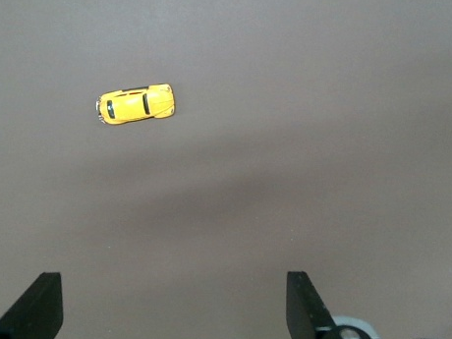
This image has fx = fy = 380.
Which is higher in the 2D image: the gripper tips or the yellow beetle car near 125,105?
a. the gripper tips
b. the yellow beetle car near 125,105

b

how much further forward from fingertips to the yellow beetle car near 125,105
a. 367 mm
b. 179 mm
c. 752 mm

a

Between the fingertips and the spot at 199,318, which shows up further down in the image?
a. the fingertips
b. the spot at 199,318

b

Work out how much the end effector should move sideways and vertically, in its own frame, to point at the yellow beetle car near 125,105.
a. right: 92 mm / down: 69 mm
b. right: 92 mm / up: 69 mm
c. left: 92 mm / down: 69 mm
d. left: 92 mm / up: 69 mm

d

